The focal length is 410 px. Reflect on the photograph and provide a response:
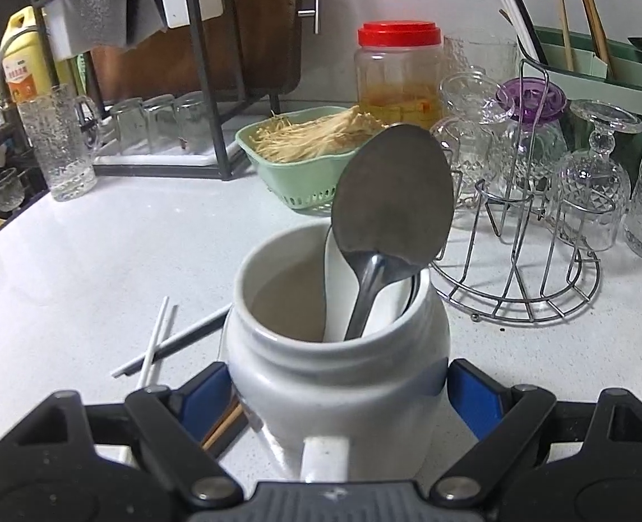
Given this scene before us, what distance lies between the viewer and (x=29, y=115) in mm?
440

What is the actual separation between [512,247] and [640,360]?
5.84 inches

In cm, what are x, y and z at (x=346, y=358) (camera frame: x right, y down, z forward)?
(0.6, 2.5, 10.3)

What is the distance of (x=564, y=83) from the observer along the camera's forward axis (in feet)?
1.010

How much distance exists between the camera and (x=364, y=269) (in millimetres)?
124

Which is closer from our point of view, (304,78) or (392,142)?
(392,142)

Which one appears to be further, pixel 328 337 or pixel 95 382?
pixel 95 382

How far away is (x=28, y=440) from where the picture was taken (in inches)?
2.47

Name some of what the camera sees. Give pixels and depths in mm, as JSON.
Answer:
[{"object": "white mug", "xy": [331, 364], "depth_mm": 103}]

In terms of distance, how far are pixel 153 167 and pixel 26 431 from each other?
19.75 inches

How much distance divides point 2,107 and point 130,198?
58.4 centimetres

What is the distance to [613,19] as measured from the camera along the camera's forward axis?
1.064ft

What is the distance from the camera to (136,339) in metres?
0.289

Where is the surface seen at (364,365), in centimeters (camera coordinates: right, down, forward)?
(1.1, 2.7, 10.4)

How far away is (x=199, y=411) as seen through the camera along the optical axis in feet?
0.346

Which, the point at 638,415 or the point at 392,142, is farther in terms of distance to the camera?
the point at 392,142

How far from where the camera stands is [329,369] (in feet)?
0.339

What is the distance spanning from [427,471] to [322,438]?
11.0 cm
